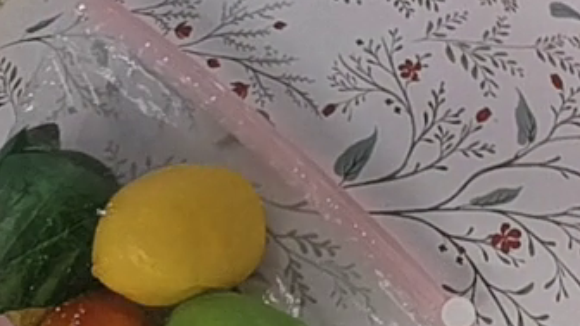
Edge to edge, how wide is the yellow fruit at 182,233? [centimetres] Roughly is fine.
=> about 8 centimetres
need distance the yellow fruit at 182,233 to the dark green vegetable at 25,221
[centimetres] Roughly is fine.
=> about 7 centimetres
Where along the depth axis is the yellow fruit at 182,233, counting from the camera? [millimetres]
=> about 245 millimetres
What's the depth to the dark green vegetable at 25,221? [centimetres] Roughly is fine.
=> about 24 centimetres
